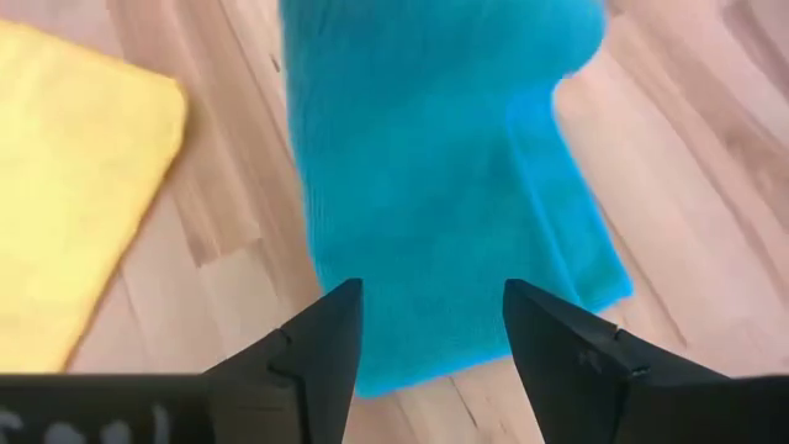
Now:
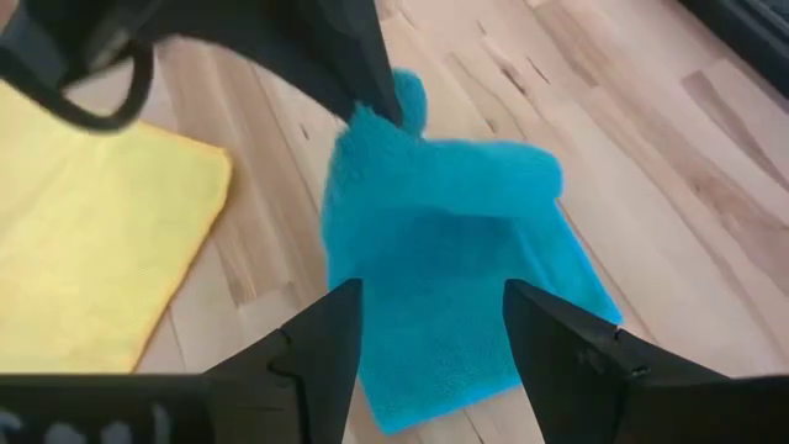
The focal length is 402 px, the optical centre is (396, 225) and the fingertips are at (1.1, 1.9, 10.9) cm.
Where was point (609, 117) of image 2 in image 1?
[633, 54]
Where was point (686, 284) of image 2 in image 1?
[706, 250]
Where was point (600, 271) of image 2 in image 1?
[612, 233]
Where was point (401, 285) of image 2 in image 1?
[386, 244]
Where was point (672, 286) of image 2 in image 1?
[690, 252]
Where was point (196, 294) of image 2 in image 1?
[150, 252]
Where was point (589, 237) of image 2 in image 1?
[603, 194]
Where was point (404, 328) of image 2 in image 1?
[387, 292]
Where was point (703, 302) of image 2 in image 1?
[723, 271]
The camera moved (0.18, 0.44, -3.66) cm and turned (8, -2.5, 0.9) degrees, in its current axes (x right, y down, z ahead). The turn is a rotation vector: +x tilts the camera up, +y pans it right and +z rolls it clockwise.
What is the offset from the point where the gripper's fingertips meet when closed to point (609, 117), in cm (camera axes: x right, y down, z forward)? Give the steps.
Match in image 1: (633, 54)
Lens distortion: small
With the camera's turn undone = (633, 54) rotated by (-8, 2.5, -0.9) degrees = (643, 110)
Disparity in x = 643 - 609 = 34 px
Pixels from centre = 643 - 396 = 247 px
Depth = (focal length * move right - pixels from centre * move ahead) / disparity = (402 * 0.18 - 247 * (-3.66)) / 34 = (72.36 - (-904.02)) / 34 = 976.38 / 34 = 28.7 cm
Right of the camera: about 15.4 cm
Down from the camera: about -7.7 cm
Offset = (right, down, depth) - fingertips = (15.4, -7.7, 28.7) - (1.1, 1.9, 10.9) = (14.3, -9.6, 17.8) cm
Is that point where the fingertips would close? no
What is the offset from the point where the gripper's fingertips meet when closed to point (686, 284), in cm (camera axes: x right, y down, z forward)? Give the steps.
Match in image 1: (706, 250)
Lens distortion: small
With the camera's turn undone = (706, 250) rotated by (-8, 2.5, -0.9) degrees = (742, 304)
Disparity in x = 742 - 686 = 56 px
Pixels from centre = 742 - 396 = 346 px
Depth = (focal length * move right - pixels from centre * move ahead) / disparity = (402 * 0.18 - 346 * (-3.66)) / 56 = (72.36 - (-1266.36)) / 56 = 1338.72 / 56 = 23.9 cm
Right of the camera: about 17.5 cm
Down from the camera: about 3.6 cm
Offset = (right, down, depth) - fingertips = (17.5, 3.6, 23.9) - (1.1, 1.9, 10.9) = (16.4, 1.7, 13.0) cm
Is that point where the fingertips would close? no
